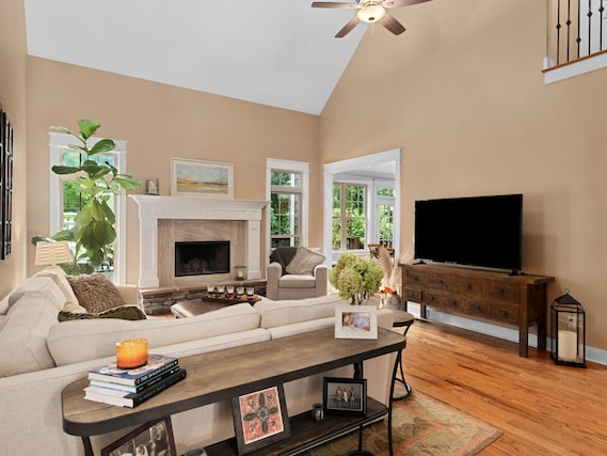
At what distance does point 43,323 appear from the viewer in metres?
1.78

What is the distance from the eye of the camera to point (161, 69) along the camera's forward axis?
5863 mm

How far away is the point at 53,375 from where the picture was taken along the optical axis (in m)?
1.48

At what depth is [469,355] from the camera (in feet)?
12.6

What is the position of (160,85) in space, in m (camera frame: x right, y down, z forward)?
(-2.18, -2.17, 6.01)

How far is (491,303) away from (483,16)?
3355 mm

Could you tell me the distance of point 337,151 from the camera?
7.03 metres

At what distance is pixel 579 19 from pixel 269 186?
4898mm

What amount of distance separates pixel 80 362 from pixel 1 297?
6.58 ft

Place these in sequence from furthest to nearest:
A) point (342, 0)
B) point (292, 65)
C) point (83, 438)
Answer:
point (292, 65) > point (342, 0) > point (83, 438)

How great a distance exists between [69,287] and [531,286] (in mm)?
4208

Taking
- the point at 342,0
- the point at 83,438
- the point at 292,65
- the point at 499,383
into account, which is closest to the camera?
the point at 83,438

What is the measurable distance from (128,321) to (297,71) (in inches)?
226

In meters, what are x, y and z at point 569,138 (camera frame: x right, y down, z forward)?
(2.64, -0.89, 3.76)

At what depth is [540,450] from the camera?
2.20 meters

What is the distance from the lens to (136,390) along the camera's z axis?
1314 mm

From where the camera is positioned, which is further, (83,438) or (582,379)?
(582,379)

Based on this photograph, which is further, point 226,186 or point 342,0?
point 226,186

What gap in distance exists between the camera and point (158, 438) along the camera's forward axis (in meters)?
1.46

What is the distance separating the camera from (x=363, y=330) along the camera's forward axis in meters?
2.03

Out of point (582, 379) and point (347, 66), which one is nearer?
point (582, 379)

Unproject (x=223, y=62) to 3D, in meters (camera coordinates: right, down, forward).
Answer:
(-1.24, -2.57, 6.07)

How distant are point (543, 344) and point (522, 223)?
1.26 m
